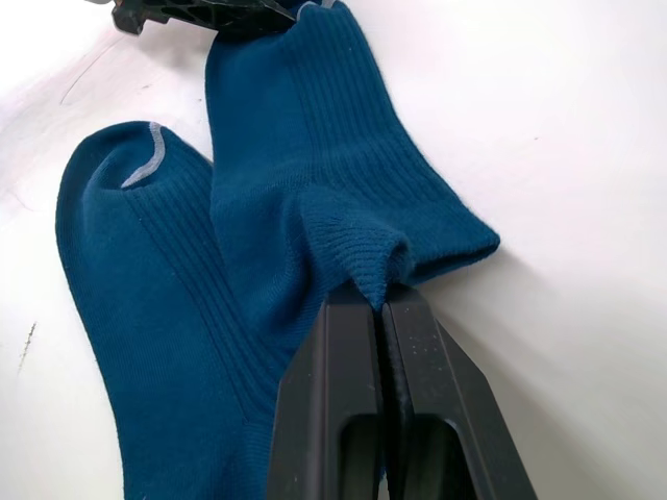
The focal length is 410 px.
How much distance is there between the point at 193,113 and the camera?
0.198 metres

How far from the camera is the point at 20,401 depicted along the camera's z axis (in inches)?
6.21

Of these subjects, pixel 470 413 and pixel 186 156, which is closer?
pixel 470 413

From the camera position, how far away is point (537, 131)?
0.137m

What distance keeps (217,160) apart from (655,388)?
16.4cm

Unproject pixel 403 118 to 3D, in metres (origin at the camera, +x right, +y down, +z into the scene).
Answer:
(0.028, -0.052, 0.156)

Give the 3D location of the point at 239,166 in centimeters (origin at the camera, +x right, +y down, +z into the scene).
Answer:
(-3.7, -3.5, 16.6)

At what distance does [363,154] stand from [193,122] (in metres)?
0.095

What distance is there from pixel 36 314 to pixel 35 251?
0.116 feet

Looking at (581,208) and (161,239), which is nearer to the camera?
(581,208)

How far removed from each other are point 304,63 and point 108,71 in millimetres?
138

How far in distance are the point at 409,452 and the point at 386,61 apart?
15.8 cm

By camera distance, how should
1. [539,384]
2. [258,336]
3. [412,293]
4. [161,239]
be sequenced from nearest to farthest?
[412,293] < [539,384] < [258,336] < [161,239]

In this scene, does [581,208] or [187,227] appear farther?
[187,227]

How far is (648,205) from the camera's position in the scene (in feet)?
0.385

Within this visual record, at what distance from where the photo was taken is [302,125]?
0.547ft

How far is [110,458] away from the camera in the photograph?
13.6cm

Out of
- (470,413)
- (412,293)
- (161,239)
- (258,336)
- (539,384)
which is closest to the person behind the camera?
(470,413)

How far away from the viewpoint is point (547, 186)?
0.127m

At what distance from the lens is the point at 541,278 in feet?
0.383

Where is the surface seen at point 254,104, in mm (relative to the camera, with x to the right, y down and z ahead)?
(-34, -66, 182)

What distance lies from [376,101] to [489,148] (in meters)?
0.050

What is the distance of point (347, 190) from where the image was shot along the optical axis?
14.0 cm
